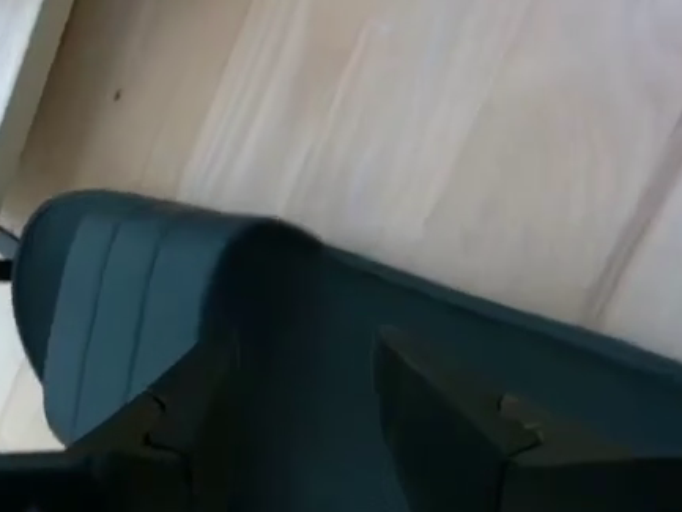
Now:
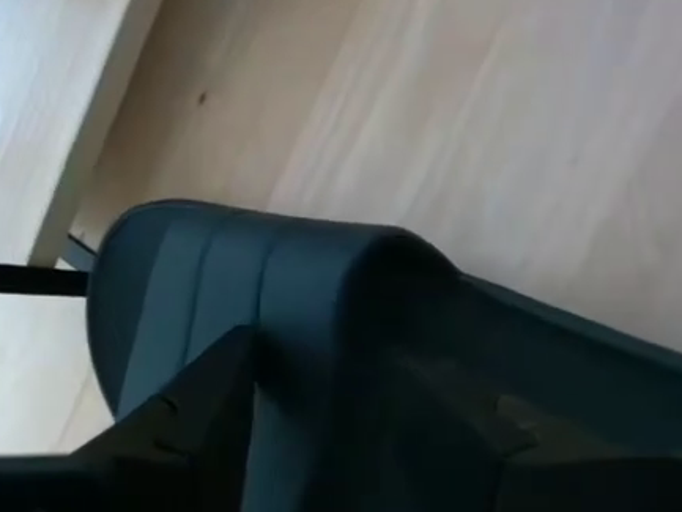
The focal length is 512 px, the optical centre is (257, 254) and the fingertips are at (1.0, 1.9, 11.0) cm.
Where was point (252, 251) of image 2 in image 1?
[148, 239]
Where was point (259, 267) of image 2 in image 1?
[152, 253]
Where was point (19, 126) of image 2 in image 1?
out of view
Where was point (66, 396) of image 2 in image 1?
[2, 385]
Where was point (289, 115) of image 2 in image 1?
[193, 108]
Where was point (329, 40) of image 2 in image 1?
[226, 39]
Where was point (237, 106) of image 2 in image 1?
[148, 101]
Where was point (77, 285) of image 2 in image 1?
[3, 273]
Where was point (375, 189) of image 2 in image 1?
[266, 172]
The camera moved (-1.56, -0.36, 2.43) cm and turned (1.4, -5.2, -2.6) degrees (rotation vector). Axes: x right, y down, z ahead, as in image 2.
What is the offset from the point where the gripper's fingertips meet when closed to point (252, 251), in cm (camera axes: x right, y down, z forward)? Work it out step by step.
In image 1: (148, 239)
Lens distortion: small
Corrected for the turn = (148, 239) rotated by (-1.4, 5.2, 2.6) degrees = (196, 248)
Shift in x = 196 - 252 = -56 px
Pixels from centre = 196 - 257 = -61 px
Depth = (focal length × move right - pixels from centre × move ahead) / shift = (512 × (-1.56) - (-61) × 2.43) / (-56) = (-798.72 - (-148.23)) / (-56) = -650.49 / (-56) = 11.6 cm
Right of the camera = (x - centre x) × depth / focal length = (252 - 257) × 11.6 / 512 = -0.1 cm
Down from the camera = (y - centre y) × depth / focal length = (251 - 254) × 11.6 / 512 = -0.1 cm
From the fingertips = (right, down, depth) - fingertips = (-0.1, -0.1, 11.6) - (1.0, 1.9, 11.0) = (-1.1, -2.0, 0.6) cm
Between the fingers? maybe
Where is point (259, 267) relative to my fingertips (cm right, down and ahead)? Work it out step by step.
In image 1: (152, 253)
Lens distortion: small
Corrected for the turn = (152, 253) rotated by (-1.4, 5.2, 2.6) degrees = (200, 262)
Shift in x = 200 - 259 = -59 px
Pixels from centre = 200 - 257 = -57 px
Depth = (focal length × move right - pixels from centre × move ahead) / shift = (512 × (-1.56) - (-57) × 2.43) / (-59) = (-798.72 - (-138.51)) / (-59) = -660.21 / (-59) = 11.2 cm
Right of the camera = (x - centre x) × depth / focal length = (259 - 257) × 11.2 / 512 = 0.0 cm
Down from the camera = (y - centre y) × depth / focal length = (267 - 254) × 11.2 / 512 = 0.3 cm
From the fingertips = (right, down, depth) - fingertips = (0.0, 0.3, 11.2) - (1.0, 1.9, 11.0) = (-1.0, -1.6, 0.2) cm
Between the fingers? maybe
